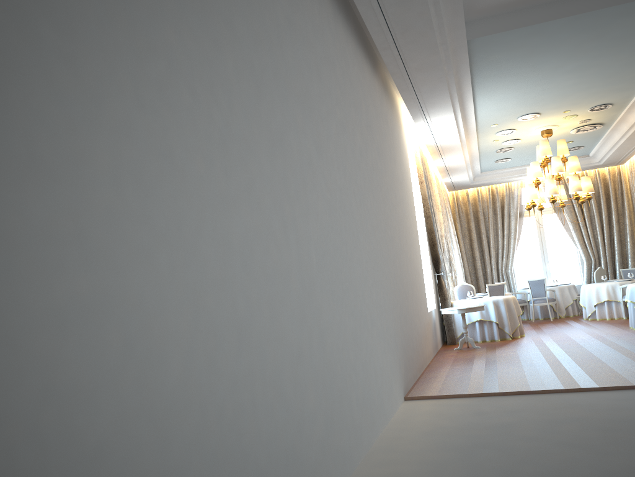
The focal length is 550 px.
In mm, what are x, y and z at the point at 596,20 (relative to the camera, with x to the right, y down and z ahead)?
(3548, -2760, 6983)

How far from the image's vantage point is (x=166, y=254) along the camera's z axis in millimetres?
2037

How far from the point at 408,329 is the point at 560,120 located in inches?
264

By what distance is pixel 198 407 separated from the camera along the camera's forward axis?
6.91 ft

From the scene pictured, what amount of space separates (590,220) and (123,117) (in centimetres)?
1655

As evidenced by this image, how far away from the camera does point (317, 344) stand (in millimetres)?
3577

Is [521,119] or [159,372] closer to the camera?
[159,372]

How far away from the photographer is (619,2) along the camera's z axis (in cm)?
662

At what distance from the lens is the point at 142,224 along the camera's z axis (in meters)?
1.92

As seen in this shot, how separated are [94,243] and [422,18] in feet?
16.9

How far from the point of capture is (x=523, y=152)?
14.0 meters

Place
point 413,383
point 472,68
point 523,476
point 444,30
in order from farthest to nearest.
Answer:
point 472,68 → point 413,383 → point 444,30 → point 523,476

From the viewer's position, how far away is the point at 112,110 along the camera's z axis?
1844 millimetres

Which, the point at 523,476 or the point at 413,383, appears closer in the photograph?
the point at 523,476

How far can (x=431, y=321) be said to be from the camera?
995cm

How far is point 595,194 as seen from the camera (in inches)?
638

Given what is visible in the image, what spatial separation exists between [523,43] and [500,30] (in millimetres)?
591

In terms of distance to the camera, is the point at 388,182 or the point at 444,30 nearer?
the point at 444,30

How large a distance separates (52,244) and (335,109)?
12.3ft

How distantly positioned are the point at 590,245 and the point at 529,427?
12855mm

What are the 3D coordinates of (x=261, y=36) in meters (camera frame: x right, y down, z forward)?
(-0.34, -1.23, 3.34)

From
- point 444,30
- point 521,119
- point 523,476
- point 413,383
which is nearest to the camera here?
point 523,476

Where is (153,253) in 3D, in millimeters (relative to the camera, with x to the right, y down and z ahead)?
(-584, 52, 1959)
